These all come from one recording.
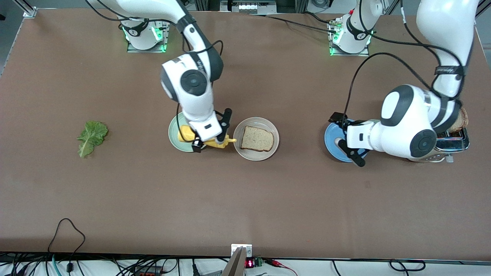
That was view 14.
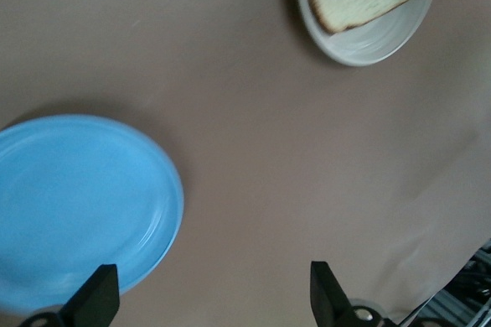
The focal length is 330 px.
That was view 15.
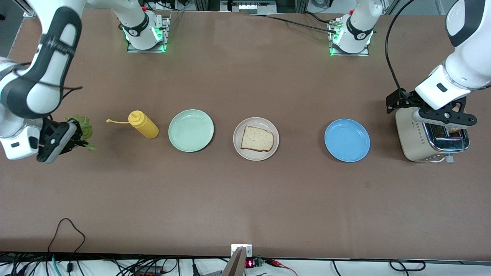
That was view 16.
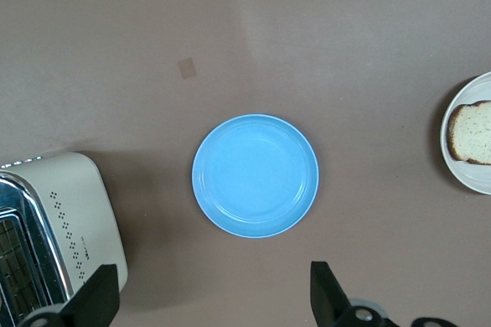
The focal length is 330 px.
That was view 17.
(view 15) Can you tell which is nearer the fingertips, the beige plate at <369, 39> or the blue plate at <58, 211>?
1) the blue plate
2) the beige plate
1

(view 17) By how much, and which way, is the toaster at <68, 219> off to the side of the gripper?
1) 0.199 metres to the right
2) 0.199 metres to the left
2

